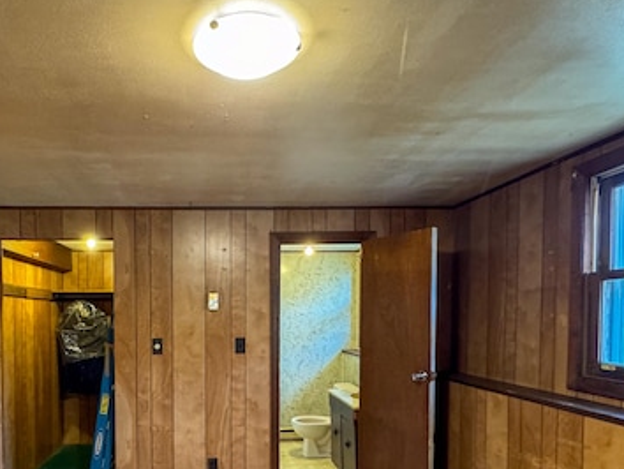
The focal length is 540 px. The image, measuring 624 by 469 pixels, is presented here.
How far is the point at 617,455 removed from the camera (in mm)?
2132

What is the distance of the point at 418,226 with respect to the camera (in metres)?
3.80

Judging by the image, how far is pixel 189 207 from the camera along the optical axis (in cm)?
351

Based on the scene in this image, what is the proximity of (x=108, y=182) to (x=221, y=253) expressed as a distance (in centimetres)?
101

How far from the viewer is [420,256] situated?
3.18m

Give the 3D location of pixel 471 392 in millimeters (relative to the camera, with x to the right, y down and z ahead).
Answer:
(877, 894, 3169)

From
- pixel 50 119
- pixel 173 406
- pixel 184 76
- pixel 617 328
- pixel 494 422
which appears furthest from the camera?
pixel 173 406

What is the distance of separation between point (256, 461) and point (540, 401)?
187 centimetres

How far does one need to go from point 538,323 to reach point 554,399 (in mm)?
400

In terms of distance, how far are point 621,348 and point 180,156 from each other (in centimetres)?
200

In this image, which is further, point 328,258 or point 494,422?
point 328,258

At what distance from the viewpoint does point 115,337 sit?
134 inches

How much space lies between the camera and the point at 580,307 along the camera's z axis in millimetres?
2515

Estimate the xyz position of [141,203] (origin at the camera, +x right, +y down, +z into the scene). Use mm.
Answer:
(-1111, -198, 3363)

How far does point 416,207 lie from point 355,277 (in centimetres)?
212

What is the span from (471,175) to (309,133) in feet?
3.89

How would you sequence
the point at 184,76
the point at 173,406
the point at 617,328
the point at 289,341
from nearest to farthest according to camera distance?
the point at 184,76 < the point at 617,328 < the point at 173,406 < the point at 289,341

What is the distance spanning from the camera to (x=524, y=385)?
2870 mm

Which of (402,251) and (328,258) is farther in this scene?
(328,258)

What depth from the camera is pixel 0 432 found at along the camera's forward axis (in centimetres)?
325

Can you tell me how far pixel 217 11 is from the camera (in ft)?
3.83

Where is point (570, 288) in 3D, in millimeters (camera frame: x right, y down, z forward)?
(1131, 244, 2581)

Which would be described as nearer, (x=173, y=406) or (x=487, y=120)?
(x=487, y=120)
